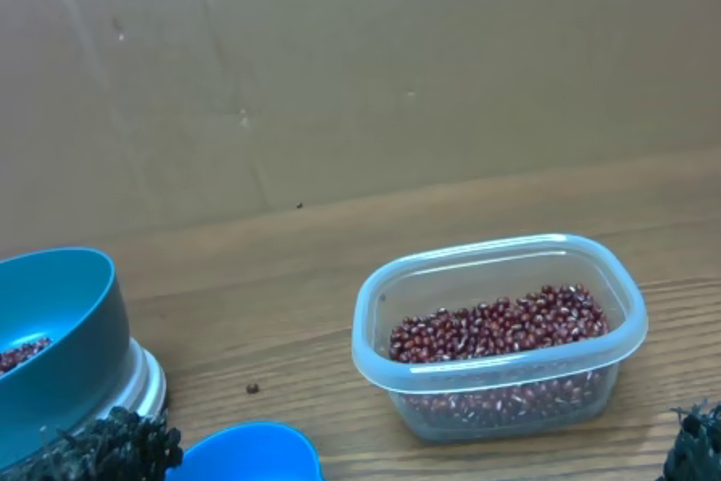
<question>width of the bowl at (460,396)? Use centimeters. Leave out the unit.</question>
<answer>15</answer>
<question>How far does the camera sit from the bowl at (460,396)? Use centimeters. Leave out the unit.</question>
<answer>27</answer>
